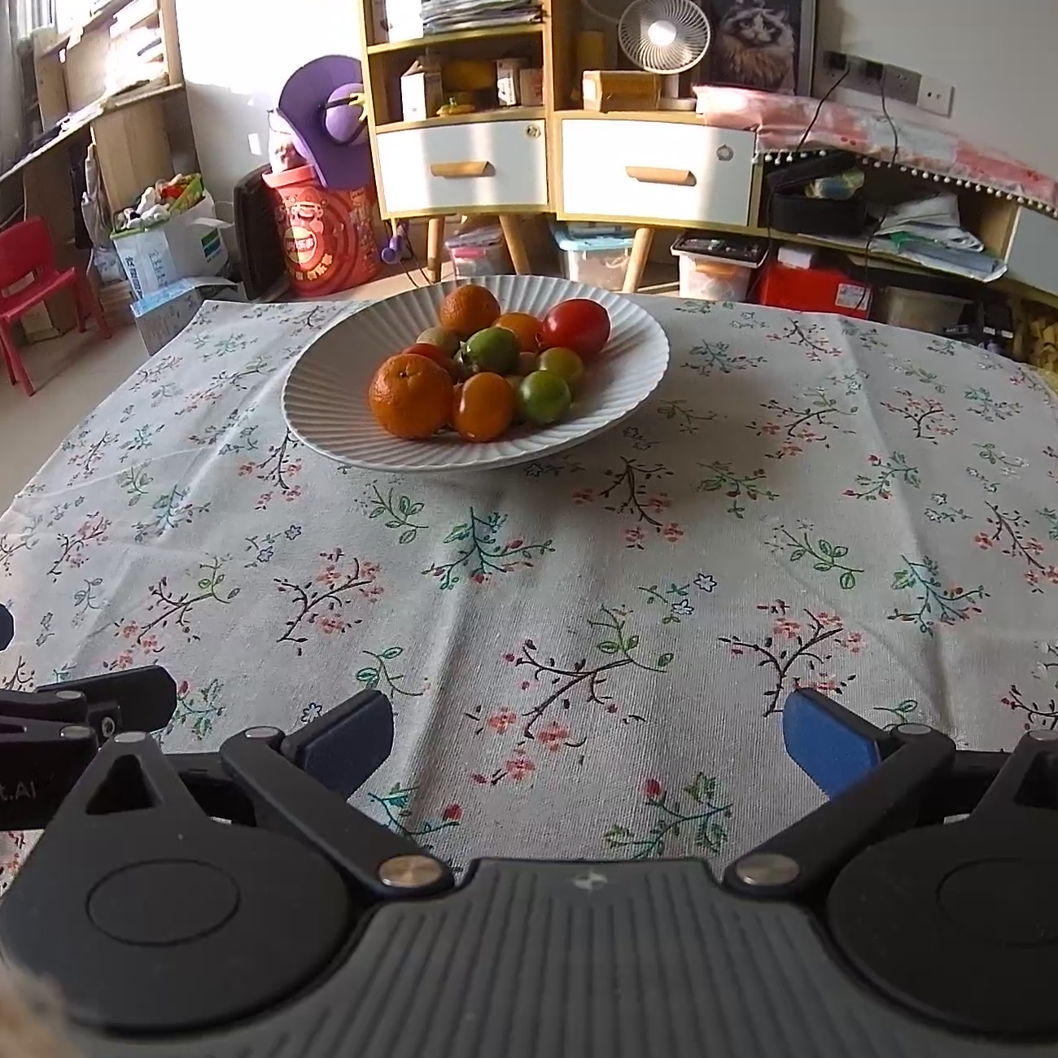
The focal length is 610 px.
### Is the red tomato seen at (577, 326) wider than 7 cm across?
no

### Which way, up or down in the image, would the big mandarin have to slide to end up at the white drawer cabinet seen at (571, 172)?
up

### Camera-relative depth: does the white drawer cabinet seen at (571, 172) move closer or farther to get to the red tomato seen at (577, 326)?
closer

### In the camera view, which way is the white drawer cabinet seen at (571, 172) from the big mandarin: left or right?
right

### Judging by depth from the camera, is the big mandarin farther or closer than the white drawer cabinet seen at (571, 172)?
closer

